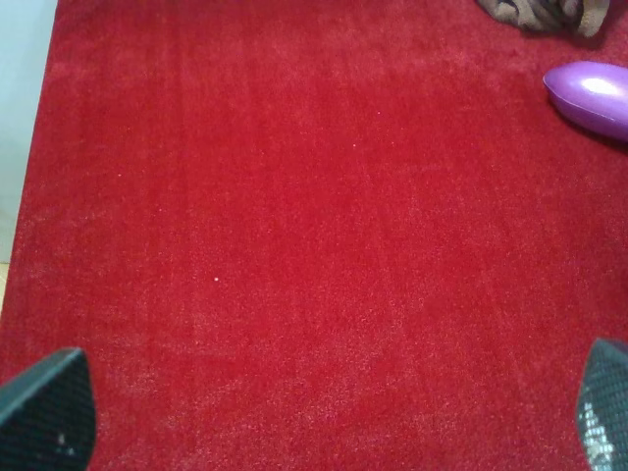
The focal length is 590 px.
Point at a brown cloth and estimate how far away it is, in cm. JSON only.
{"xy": [583, 17], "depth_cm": 46.4}
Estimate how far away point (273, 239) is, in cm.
38.7
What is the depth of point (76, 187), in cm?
41.0
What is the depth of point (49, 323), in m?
0.348
